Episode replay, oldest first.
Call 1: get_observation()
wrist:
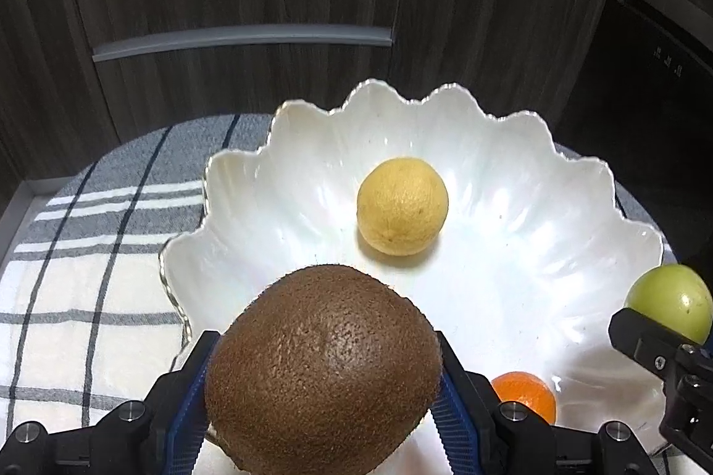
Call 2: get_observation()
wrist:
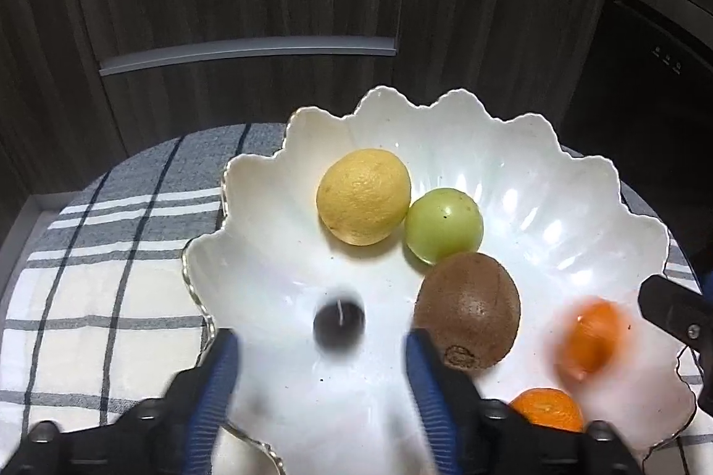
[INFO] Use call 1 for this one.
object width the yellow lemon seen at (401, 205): 5 centimetres
